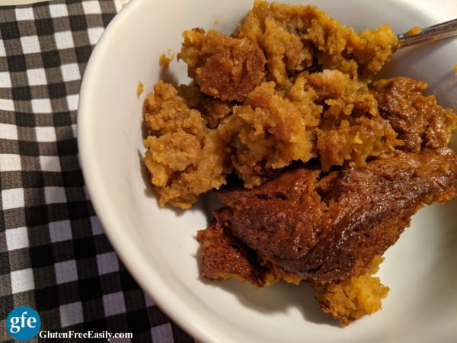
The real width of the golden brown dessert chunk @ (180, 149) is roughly three centimetres.
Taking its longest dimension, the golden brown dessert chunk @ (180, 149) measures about four centimetres.
